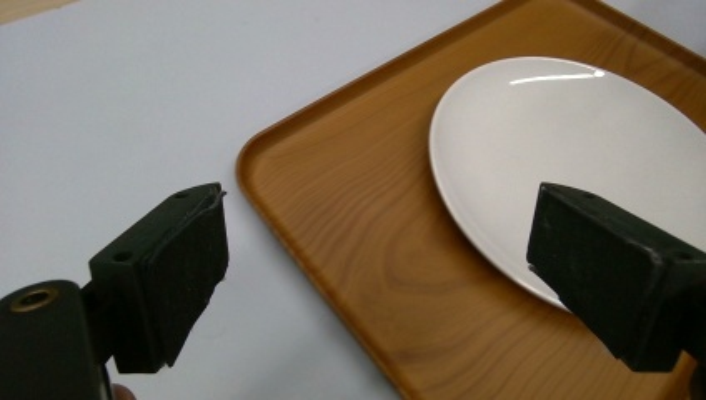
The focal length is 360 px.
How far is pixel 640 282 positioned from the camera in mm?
69

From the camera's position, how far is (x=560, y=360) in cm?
19.2

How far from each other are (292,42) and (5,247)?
9.43 inches

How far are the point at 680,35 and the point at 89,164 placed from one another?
20.52 inches

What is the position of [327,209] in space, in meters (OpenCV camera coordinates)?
(-0.016, 0.006, 0.226)

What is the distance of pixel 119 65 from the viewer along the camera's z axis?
281 millimetres

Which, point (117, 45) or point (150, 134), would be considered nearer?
point (150, 134)

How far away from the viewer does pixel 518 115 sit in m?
0.27

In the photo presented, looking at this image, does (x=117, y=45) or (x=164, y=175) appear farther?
(x=117, y=45)

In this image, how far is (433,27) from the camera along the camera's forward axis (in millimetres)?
328

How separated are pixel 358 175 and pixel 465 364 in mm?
126

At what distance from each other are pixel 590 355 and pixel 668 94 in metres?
0.24

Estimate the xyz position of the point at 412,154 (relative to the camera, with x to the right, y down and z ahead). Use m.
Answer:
(0.041, -0.032, 0.251)

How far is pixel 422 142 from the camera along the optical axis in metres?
0.26

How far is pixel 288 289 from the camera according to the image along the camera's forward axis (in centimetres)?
20.3

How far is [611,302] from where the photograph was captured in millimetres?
75

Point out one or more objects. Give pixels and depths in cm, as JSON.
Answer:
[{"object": "tray", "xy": [348, 217], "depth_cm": 22.4}, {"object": "plate", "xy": [566, 142], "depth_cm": 26.3}]

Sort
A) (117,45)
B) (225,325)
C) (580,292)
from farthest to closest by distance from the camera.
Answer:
(117,45), (225,325), (580,292)
